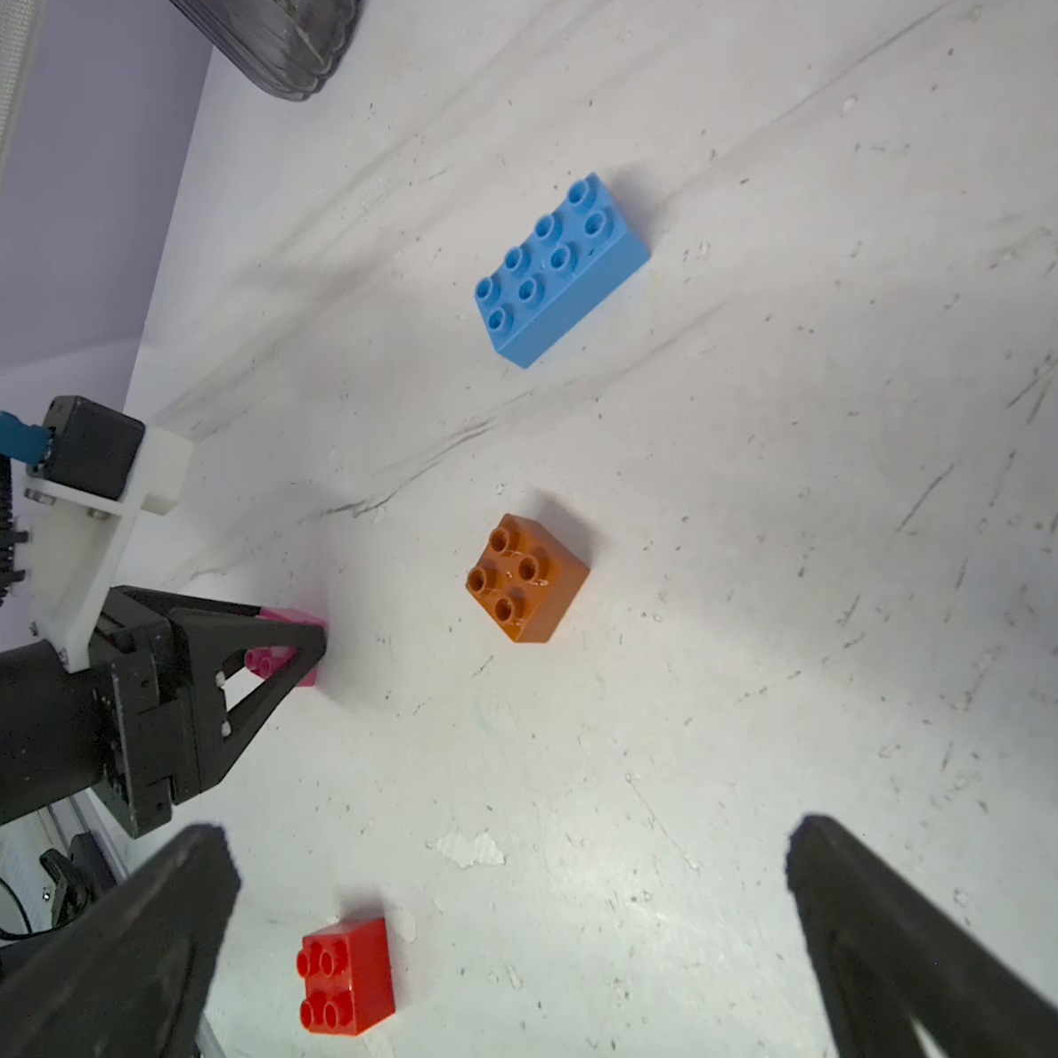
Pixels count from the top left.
- Toward the blue brick @ (556, 276), does the orange brick @ (526, 577) need to move up or down in the image?
- Up
- Based on the image, is the blue brick @ (556, 276) less than 90 mm across? Answer yes or no.
- Yes
- I need to know whether the orange brick @ (526, 577) is too wide for fingers that open to 80 mm. Is it? Answer yes or no.
- No
